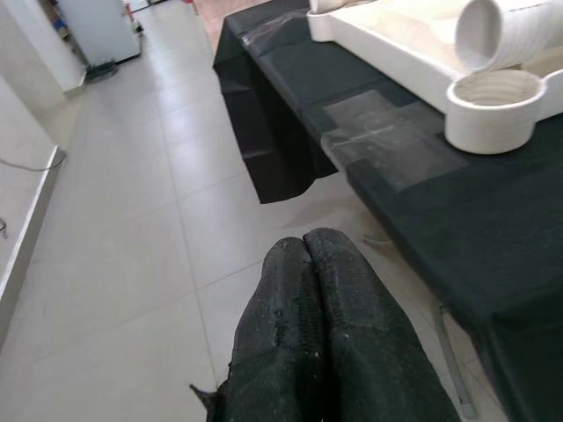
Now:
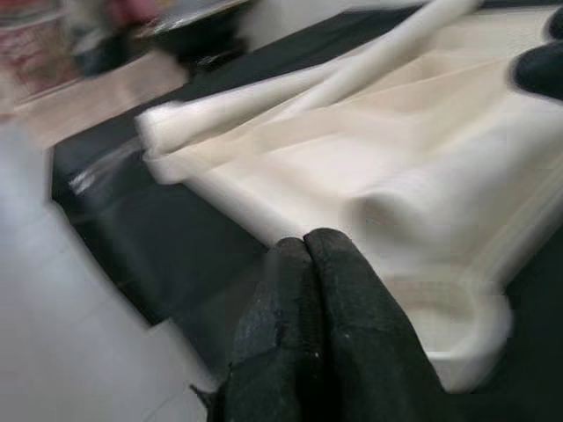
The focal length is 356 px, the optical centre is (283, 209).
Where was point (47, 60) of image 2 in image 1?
out of view
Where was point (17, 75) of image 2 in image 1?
out of view
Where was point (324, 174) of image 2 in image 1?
hidden
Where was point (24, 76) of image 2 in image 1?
out of view
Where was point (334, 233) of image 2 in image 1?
on the gripper
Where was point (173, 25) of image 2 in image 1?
out of view
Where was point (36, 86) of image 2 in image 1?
out of view
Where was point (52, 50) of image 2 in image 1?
out of view
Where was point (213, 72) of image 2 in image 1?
out of view
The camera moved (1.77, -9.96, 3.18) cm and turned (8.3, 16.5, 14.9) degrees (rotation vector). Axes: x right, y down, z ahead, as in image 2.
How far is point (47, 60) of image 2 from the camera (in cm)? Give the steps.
In image 1: out of view, so can't triangulate
Depth by eye ≈ 106.2 cm
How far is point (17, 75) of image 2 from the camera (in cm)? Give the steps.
In image 1: out of view, so can't triangulate
Depth by eye ≈ 103.6 cm
